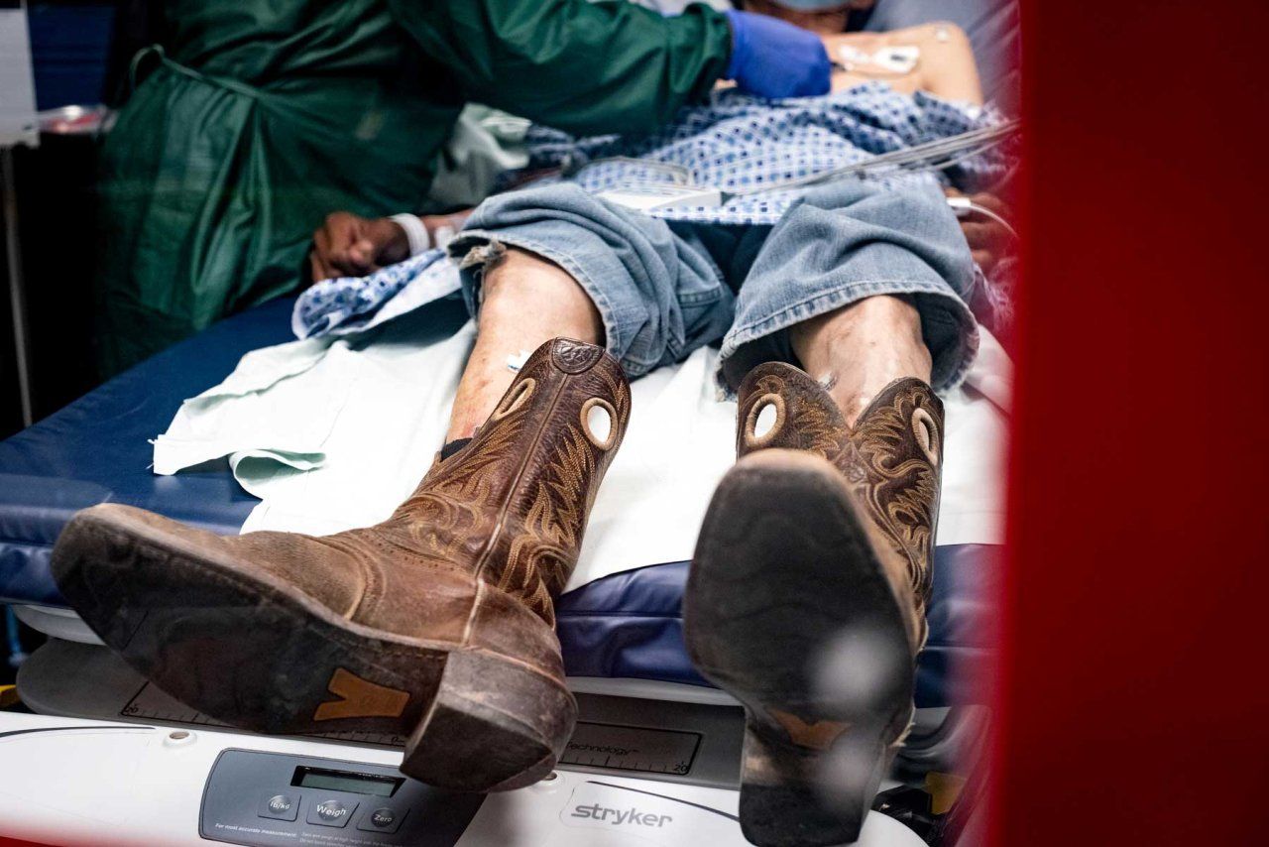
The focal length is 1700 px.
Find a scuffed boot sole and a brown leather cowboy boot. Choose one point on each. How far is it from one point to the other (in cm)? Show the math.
Scuffed boot sole: at (303, 660), depth ≈ 93.3 cm
Brown leather cowboy boot: at (384, 593), depth ≈ 97.4 cm
Gap across the image ≈ 4.9 cm
Depth gap = 97.4 − 93.3 = 4.1 cm
Distance = √(gap across the image² + depth gap²) = √(4.9² + 4.1²) = 6.4 cm
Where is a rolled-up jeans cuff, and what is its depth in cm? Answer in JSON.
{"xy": [927, 298], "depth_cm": 126.0}
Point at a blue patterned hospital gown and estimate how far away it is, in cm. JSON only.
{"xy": [710, 159], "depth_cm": 168.1}
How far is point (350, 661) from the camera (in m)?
0.941
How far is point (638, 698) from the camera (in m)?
1.176
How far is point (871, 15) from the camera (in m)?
1.909
